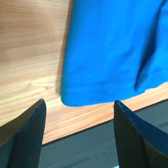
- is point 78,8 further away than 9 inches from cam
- No.
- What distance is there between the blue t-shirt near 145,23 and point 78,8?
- 2.8 inches.
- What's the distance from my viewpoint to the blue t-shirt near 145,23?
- 7.8 inches.
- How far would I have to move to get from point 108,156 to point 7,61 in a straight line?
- 8.9 inches.
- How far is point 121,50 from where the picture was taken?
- 7.9 inches.
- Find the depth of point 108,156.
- 12.9 inches.
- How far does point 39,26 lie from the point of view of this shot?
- 6.3 inches.
